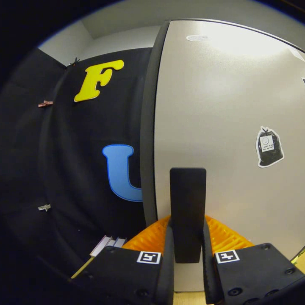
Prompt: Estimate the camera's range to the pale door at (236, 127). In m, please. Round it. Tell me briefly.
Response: About 0.12 m.

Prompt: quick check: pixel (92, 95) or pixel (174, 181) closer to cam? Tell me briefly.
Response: Pixel (174, 181), it seems.

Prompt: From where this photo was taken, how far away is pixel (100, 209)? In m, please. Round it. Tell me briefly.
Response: Maybe 0.60 m.

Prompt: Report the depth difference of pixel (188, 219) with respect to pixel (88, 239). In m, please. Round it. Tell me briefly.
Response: Looks like -0.51 m.

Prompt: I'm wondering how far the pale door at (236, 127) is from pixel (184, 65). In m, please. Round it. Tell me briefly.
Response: Approximately 0.11 m.

